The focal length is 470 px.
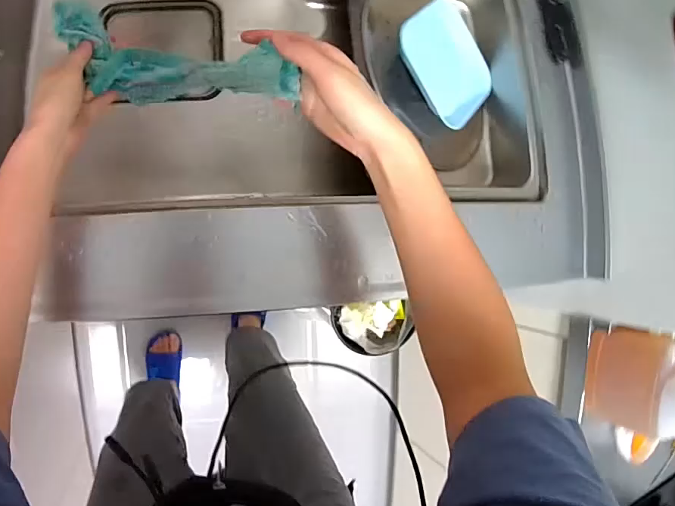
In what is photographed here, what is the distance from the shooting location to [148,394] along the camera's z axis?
0.754m

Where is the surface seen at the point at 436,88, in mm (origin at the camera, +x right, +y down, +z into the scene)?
(136, -215, 584)

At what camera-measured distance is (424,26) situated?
0.568 meters

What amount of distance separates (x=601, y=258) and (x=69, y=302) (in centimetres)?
72.2

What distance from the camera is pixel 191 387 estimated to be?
1905mm

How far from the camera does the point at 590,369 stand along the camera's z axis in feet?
2.048

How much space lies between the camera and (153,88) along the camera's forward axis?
0.378 metres

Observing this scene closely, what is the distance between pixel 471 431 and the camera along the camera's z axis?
30.4cm

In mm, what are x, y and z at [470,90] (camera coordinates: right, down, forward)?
(198, -233, 630)

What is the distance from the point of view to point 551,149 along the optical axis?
1.989 feet

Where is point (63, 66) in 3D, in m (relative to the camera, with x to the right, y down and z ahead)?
(-0.237, -0.169, 0.338)

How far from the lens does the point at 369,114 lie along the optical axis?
356 mm

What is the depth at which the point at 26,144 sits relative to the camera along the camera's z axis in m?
0.303
